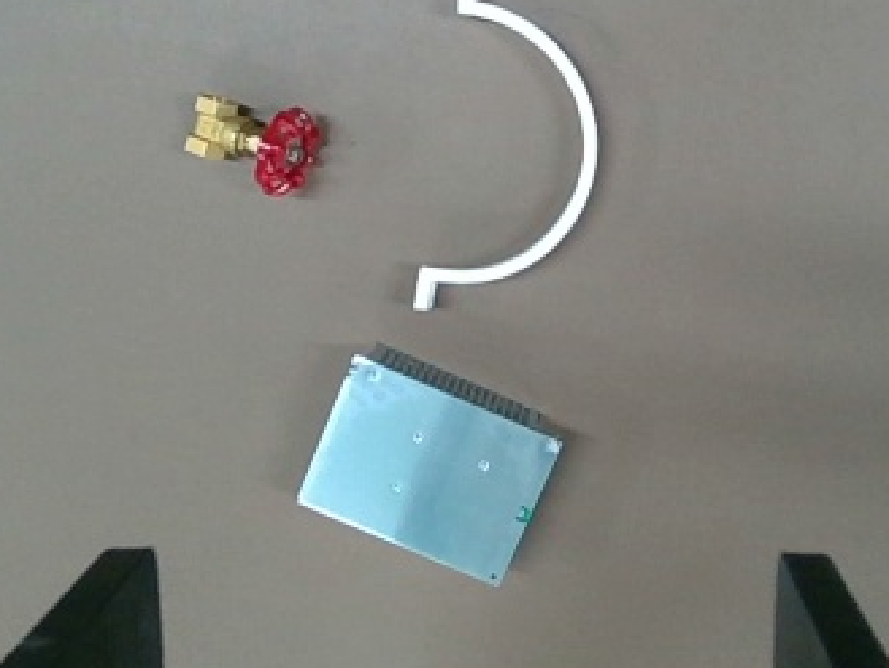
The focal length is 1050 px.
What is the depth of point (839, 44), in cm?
60.3
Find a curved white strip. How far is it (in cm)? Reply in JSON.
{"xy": [474, 6], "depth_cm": 59.6}
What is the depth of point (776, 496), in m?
0.638
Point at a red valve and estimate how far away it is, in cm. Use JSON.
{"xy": [287, 150], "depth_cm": 58.9}
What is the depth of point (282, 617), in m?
0.663
